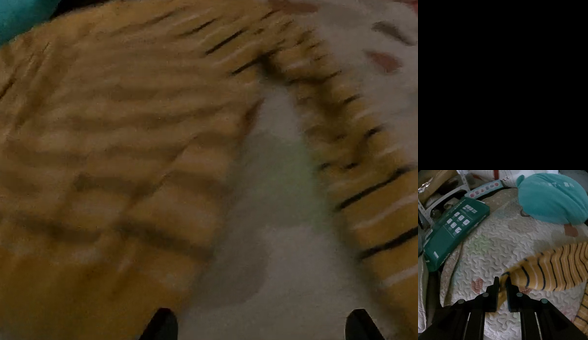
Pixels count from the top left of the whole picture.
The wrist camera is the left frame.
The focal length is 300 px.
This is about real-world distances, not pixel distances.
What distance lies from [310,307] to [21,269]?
0.195 metres

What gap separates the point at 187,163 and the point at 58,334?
0.140 metres

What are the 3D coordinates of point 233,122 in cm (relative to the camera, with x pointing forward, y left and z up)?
(23.1, -1.8, 3.7)

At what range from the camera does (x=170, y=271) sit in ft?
0.533

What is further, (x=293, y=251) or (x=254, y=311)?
(x=293, y=251)

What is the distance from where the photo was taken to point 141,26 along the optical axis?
39.6 cm

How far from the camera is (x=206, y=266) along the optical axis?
177 millimetres

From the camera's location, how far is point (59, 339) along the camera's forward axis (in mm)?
150

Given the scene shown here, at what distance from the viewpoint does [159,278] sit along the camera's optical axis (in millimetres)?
160

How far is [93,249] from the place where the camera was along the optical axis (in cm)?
17.2

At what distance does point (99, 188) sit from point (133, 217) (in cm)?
4.9

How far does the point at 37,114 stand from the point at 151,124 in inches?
6.03

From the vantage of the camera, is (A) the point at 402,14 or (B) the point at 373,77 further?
(A) the point at 402,14

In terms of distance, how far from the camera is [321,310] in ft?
0.494

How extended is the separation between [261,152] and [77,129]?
172 mm

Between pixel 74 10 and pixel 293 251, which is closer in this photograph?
pixel 293 251

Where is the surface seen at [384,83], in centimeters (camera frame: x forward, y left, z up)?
(30.5, -19.9, 11.3)

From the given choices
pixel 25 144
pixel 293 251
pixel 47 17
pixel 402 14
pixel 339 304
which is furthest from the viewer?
pixel 47 17

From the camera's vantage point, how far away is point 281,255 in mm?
177

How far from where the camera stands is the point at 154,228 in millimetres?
171

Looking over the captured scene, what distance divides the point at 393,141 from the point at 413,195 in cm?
4.7

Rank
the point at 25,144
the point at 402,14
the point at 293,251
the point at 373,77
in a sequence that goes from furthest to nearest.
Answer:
the point at 402,14 → the point at 373,77 → the point at 25,144 → the point at 293,251

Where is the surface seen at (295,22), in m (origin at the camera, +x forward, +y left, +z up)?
(0.405, -0.117, 0.230)
